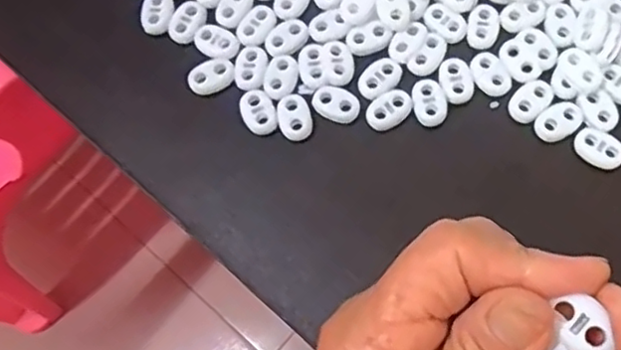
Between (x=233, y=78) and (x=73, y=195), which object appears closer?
(x=233, y=78)

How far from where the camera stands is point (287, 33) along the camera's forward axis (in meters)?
0.317

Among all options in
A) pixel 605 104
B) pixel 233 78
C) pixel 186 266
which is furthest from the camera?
pixel 186 266

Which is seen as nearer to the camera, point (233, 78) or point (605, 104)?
point (605, 104)

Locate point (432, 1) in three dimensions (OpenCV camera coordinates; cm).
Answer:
(5.9, -8.4, 31.1)

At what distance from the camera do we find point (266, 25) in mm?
320

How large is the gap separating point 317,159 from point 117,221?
90.5cm

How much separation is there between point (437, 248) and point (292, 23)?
0.581ft

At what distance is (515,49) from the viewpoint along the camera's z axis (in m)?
0.298

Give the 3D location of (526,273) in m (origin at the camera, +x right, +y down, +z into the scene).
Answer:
(0.058, 0.027, 0.170)

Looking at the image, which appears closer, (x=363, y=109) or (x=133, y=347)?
(x=363, y=109)

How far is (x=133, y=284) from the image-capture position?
1.091 m

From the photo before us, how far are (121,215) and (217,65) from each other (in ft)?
2.884

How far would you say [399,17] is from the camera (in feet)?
1.006

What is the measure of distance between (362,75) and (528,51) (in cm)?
7.9

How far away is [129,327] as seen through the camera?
3.602 ft

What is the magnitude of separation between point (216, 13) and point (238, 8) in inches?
0.43

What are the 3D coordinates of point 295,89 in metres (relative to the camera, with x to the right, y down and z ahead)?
(-0.007, -0.040, 0.309)

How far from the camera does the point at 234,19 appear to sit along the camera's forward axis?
323 mm

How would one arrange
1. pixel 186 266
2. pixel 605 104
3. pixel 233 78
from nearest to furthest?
pixel 605 104 → pixel 233 78 → pixel 186 266

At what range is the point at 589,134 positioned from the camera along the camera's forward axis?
28.0cm

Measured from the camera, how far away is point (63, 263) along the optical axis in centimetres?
114.2

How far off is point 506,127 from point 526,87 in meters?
0.021
